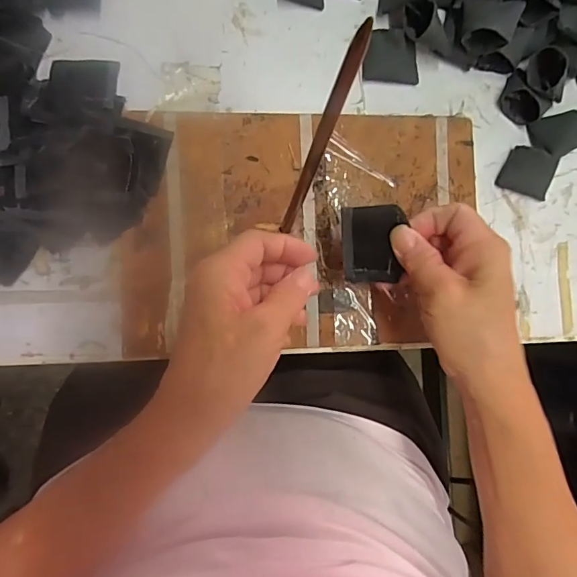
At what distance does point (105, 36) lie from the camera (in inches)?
13.71

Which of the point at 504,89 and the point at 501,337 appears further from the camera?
the point at 504,89

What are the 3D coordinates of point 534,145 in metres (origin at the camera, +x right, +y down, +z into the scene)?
(0.204, -0.119, 0.383)

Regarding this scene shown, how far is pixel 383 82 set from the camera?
373 millimetres

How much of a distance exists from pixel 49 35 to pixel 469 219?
326 millimetres

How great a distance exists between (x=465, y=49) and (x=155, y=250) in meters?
0.28

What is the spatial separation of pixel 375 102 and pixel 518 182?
0.13 metres

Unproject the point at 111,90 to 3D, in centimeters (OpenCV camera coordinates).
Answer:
(-12.6, -14.1, 32.9)

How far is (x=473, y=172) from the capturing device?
0.36 meters

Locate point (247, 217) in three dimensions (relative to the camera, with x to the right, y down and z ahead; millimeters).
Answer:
(-30, -53, 344)

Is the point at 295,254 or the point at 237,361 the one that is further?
the point at 295,254

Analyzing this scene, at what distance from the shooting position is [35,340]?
0.34 metres

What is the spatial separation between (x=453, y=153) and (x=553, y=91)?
0.304 ft

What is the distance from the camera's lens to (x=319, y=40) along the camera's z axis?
371mm

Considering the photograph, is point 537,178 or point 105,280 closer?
point 105,280

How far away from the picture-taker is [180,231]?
0.34 metres

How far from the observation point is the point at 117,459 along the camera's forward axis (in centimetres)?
21.4

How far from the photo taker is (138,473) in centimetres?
20.8

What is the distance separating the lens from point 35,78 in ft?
1.10

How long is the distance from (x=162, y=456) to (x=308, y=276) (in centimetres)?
12.0

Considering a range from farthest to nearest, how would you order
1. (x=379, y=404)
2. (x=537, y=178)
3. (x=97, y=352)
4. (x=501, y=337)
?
(x=379, y=404) → (x=537, y=178) → (x=97, y=352) → (x=501, y=337)

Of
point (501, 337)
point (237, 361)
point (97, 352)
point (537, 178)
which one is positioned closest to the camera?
point (237, 361)

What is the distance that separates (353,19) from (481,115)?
131mm
